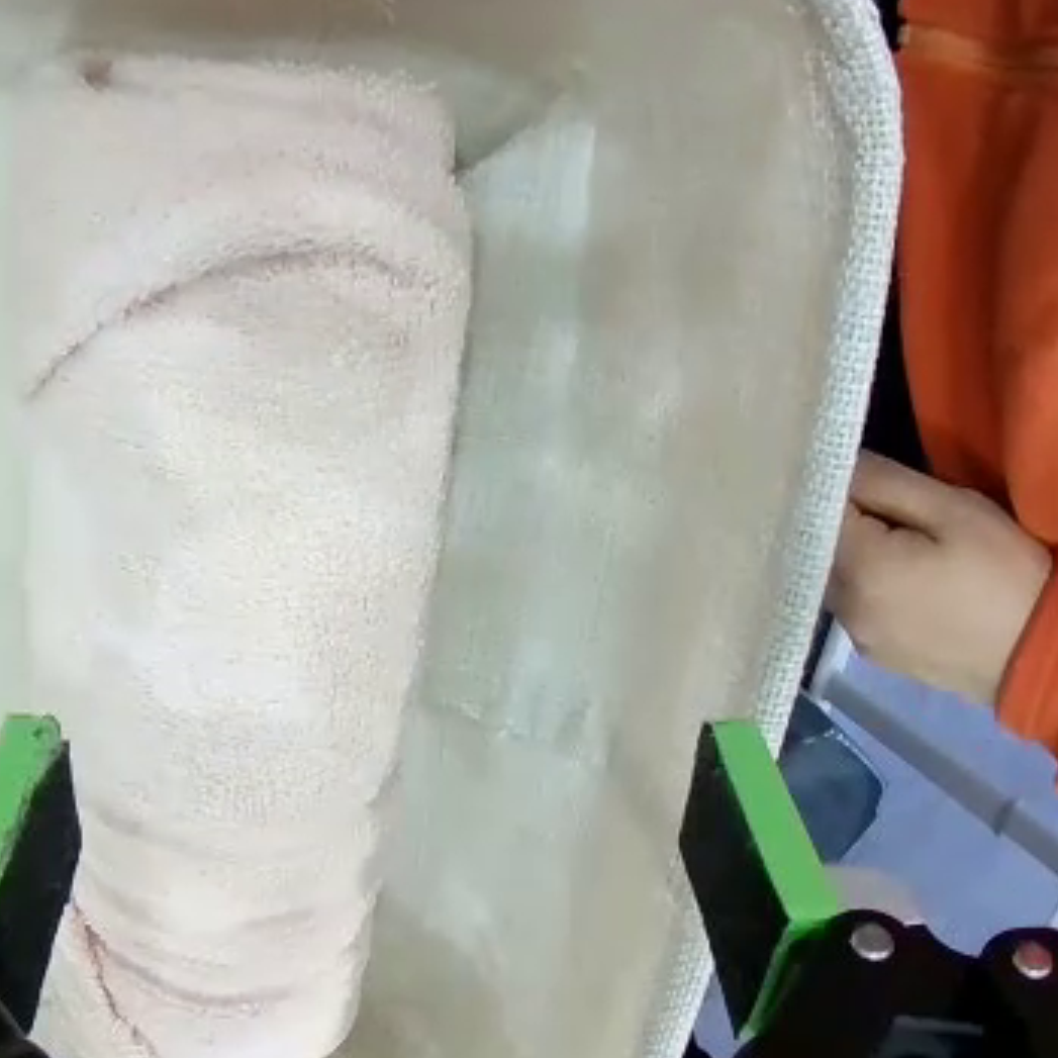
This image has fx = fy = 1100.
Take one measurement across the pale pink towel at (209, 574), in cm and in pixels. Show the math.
Real span ≈ 6.6 cm
Edges: (28, 574), (431, 574)
Apparent span = 431 - 28 = 403 px
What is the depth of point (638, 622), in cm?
18.8
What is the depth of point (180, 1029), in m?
0.197
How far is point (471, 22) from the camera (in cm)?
15.9
